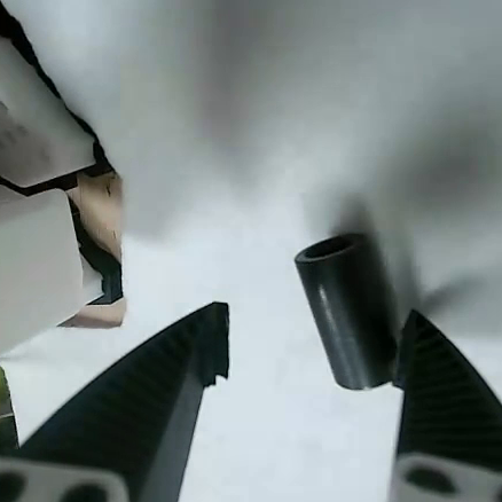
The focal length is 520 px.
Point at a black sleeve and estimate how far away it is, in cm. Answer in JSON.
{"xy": [346, 311], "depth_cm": 12.8}
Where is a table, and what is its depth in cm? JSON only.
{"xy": [272, 431], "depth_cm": 17.7}
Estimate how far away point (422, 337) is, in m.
0.119
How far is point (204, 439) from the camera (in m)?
0.204
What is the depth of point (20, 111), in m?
0.165
